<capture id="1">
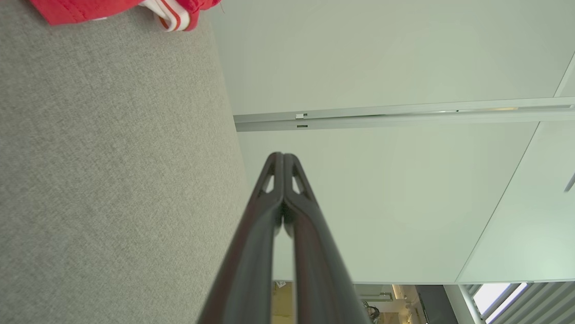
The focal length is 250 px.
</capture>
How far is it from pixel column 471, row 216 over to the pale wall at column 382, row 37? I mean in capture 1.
783 mm

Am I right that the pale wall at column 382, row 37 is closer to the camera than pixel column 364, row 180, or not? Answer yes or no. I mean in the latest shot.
yes

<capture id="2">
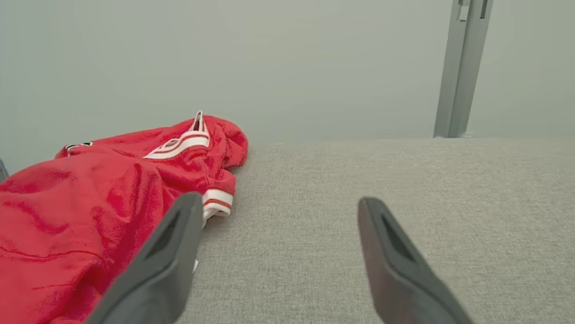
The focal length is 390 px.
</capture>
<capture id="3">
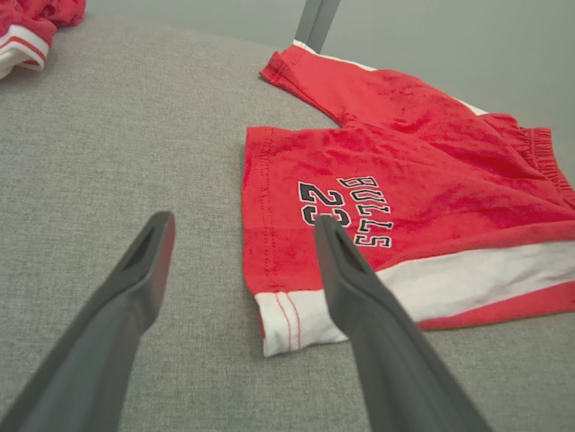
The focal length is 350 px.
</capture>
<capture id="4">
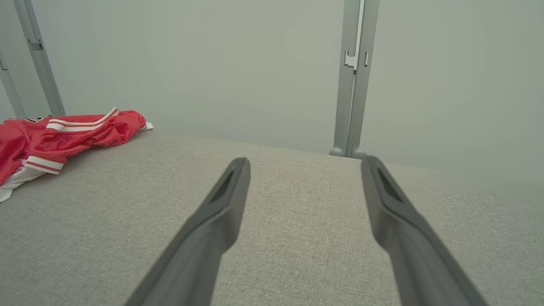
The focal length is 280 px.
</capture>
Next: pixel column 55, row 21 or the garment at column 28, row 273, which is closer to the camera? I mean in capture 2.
the garment at column 28, row 273

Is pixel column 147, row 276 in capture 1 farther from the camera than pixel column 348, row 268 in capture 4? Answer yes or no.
no

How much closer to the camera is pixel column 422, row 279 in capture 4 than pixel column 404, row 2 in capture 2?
627 mm

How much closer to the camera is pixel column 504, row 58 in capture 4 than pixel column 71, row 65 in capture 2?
187 mm

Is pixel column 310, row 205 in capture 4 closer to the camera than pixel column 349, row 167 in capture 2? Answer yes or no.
yes

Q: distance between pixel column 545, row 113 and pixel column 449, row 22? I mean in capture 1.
433 mm

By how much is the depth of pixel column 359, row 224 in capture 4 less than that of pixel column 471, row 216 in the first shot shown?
685 mm

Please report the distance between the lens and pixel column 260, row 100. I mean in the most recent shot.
761 mm

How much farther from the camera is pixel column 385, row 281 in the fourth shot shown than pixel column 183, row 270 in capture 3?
67 mm

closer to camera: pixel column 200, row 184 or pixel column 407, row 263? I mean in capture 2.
pixel column 407, row 263

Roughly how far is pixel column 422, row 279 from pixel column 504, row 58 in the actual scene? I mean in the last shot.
703 mm

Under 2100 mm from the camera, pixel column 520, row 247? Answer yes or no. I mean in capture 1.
yes

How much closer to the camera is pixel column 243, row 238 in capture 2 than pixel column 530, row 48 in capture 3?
536 mm

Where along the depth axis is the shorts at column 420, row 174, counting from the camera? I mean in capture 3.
252 mm

